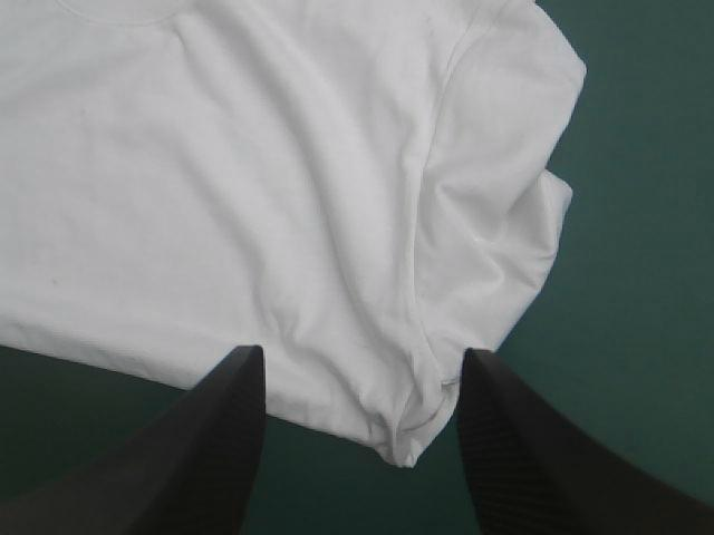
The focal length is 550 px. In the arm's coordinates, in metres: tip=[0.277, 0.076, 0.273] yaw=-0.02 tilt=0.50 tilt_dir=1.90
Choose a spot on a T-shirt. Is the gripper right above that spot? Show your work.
T-shirt: at (310, 181)
Where the gripper would land: (417, 334)
Gap right in the picture ≈ -0.065 m
Gap up in the picture ≈ 0.089 m
Picture right, in the arm's axes = (cos(yaw), sin(yaw)) = (cos(-0.02), sin(-0.02)) = (1.000, -0.020)
Picture up, in the arm's axes = (-sin(yaw), cos(yaw)) = (0.020, 1.000)
Move = gap right * picture right + gap up * picture up = -0.065 * (1.000, -0.020) + 0.089 * (0.020, 1.000) = (-0.063, 0.090) m
Goal = tip + move = (0.277, 0.076) + (-0.063, 0.090) = (0.214, 0.166) m
Length of the move = sqrt((-0.063)^2 + 0.090^2) = 0.110 m
Lined up (within 0.02 m)? 0.110 >= 0.02, so no
